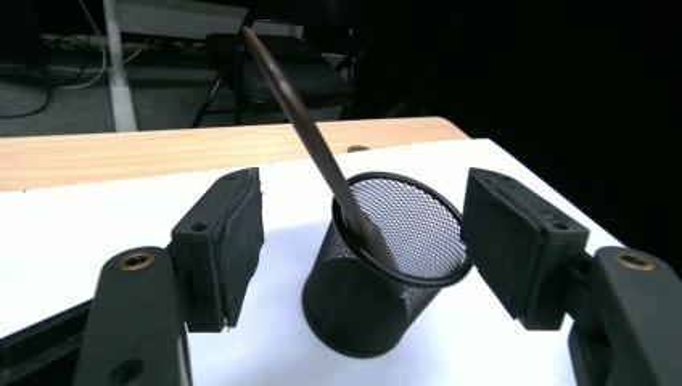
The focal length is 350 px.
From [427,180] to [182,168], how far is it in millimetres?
277

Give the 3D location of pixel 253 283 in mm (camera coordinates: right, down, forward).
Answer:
(-64, 68, 259)

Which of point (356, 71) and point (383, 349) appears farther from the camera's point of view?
point (356, 71)

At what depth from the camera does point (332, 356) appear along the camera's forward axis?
0.774 ft

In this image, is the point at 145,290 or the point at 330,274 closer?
the point at 145,290

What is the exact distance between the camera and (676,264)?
91.8 cm

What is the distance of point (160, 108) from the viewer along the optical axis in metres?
1.426

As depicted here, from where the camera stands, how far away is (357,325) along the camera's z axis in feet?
0.714

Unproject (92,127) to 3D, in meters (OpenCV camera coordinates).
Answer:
(-0.880, -0.231, 1.233)

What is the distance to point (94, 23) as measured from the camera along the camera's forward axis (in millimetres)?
1350

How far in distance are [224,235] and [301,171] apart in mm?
299

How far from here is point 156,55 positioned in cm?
174.0

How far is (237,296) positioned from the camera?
0.085 m

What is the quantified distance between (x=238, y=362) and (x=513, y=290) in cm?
18.8

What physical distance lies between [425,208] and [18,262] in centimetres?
26.7

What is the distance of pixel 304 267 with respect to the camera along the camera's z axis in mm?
283

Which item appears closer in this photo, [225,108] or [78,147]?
[78,147]
